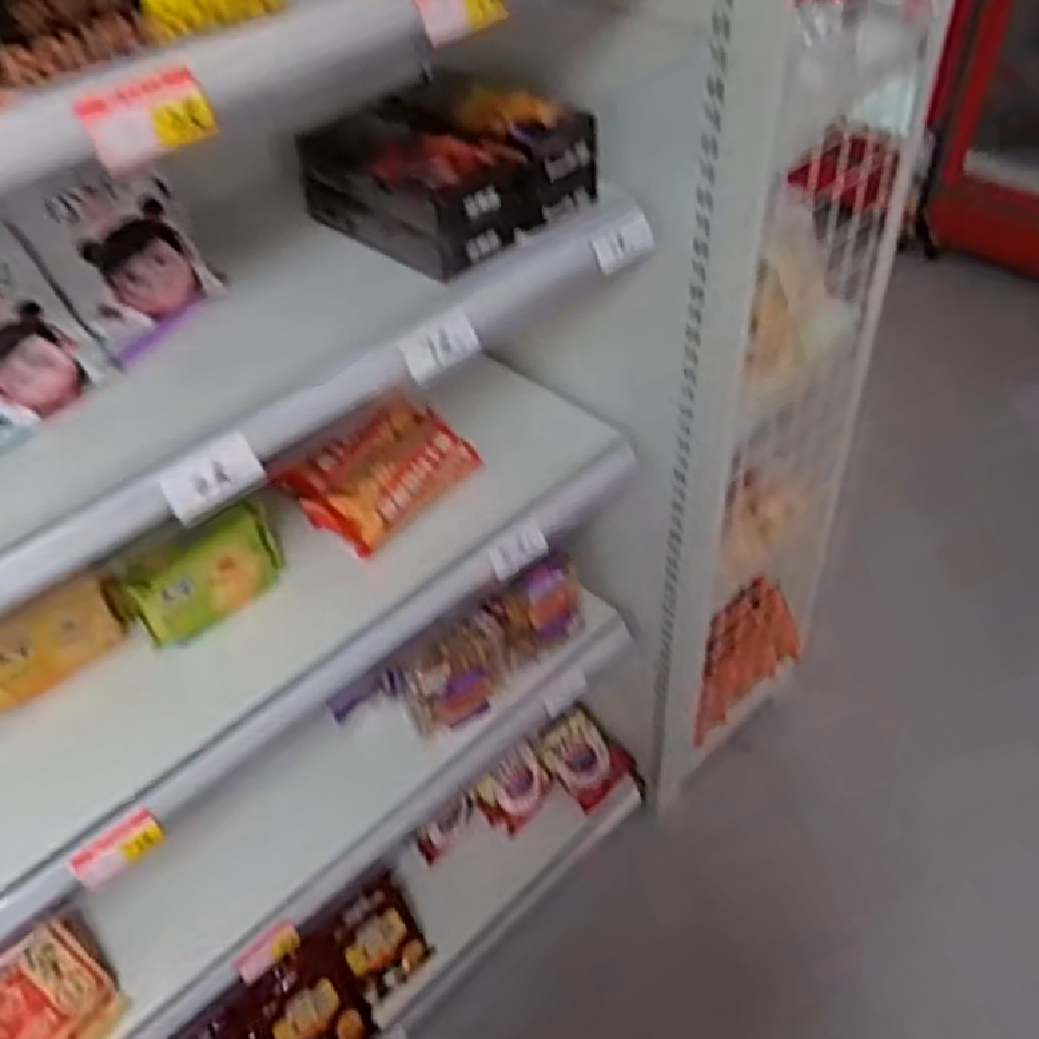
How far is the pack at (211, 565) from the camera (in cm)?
91.1
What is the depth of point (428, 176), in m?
0.820
